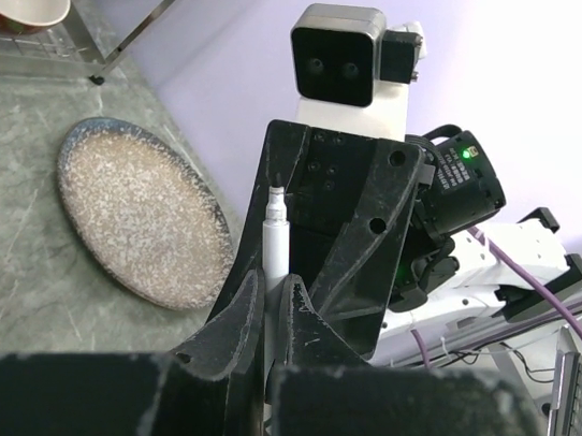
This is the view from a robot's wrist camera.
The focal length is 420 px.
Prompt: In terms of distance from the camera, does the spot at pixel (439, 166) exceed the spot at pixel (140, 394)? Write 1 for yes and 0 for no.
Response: 1

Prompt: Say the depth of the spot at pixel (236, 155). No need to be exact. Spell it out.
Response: Seventy-eight centimetres

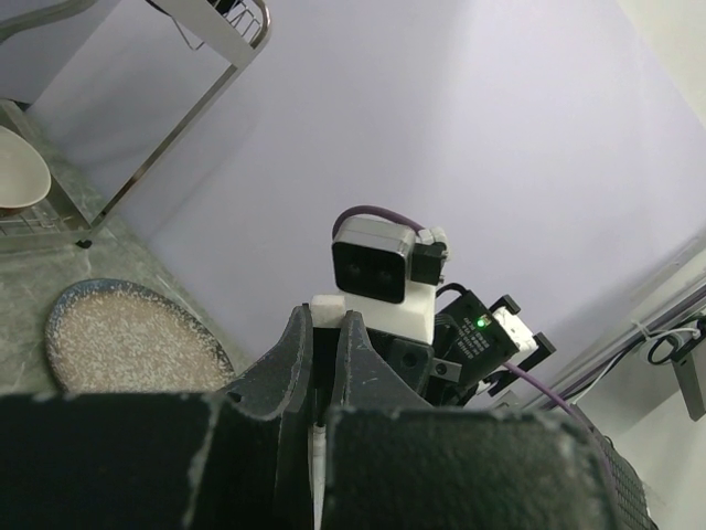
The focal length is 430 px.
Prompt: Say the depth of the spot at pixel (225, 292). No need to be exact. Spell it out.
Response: Eighty-one centimetres

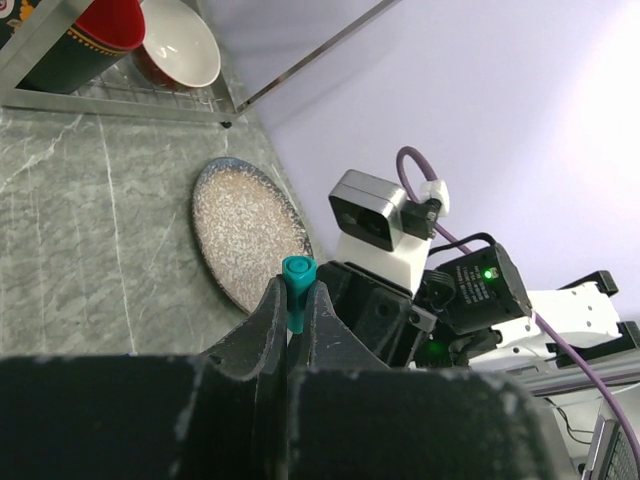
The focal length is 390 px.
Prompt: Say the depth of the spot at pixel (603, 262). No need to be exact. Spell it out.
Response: Sixty-eight centimetres

